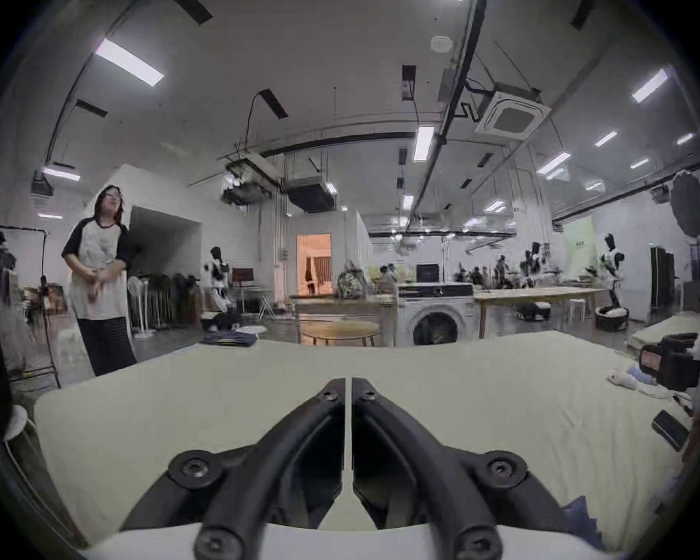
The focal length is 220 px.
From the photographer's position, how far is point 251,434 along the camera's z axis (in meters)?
0.347

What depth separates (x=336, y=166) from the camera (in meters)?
7.319

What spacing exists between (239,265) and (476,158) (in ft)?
28.655

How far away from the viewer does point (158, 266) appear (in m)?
4.396

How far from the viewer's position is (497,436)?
301 millimetres

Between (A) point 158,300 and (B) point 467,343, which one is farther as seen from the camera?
(A) point 158,300

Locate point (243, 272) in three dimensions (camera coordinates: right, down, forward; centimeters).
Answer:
(-278.1, -20.3, 519.7)

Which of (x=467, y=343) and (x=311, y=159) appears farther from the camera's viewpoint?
(x=311, y=159)

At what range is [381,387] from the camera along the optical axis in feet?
1.943

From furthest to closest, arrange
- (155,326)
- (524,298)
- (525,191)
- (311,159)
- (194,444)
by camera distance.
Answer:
(311,159), (525,191), (155,326), (524,298), (194,444)

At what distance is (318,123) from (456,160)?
516.0 centimetres

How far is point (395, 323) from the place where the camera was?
1559 mm

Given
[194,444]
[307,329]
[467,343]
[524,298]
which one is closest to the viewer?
[194,444]

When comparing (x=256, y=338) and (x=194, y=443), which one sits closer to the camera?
(x=194, y=443)

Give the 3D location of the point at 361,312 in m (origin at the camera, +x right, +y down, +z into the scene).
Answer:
(0.091, 0.250, 1.670)

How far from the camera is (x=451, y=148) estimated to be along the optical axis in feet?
19.180

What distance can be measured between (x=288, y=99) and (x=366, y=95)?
1.835m

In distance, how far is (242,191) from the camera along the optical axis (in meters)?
4.992

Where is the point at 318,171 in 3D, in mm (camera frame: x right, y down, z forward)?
(-1187, -4192, 7637)

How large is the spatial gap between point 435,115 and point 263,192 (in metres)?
4.714

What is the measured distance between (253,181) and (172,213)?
7.384 ft

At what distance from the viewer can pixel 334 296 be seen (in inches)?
75.42

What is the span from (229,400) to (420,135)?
4.242m
